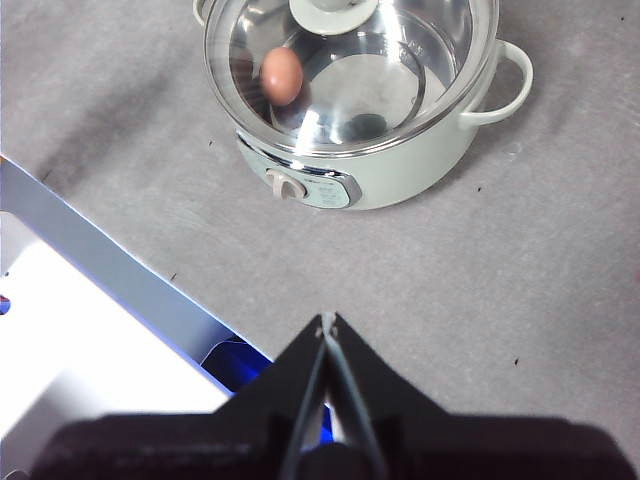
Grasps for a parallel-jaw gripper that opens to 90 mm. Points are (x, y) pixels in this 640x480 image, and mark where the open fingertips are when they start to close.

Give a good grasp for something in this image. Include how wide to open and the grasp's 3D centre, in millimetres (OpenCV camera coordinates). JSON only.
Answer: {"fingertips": [[166, 357], [184, 334]], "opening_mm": 29, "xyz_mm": [-154, 109, 457]}

